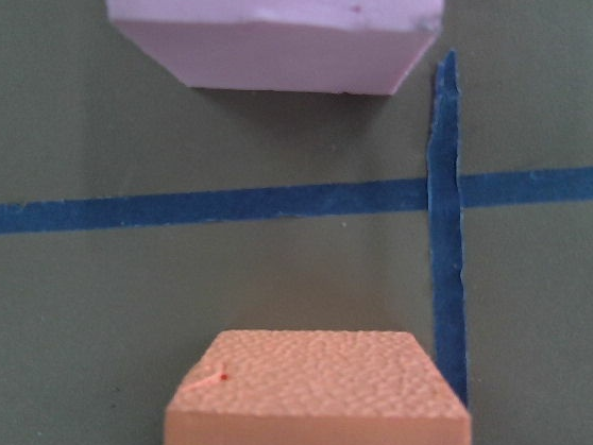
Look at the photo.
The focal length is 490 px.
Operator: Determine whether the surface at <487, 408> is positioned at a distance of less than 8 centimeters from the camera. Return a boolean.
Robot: false
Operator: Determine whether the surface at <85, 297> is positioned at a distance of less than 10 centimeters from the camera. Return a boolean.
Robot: false
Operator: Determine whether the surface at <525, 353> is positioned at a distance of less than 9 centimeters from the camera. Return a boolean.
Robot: false
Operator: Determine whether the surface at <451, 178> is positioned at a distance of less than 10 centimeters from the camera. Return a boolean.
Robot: false
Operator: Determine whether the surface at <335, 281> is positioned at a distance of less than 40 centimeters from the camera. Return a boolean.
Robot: true
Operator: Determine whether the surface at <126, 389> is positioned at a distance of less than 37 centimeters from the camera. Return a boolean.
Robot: true
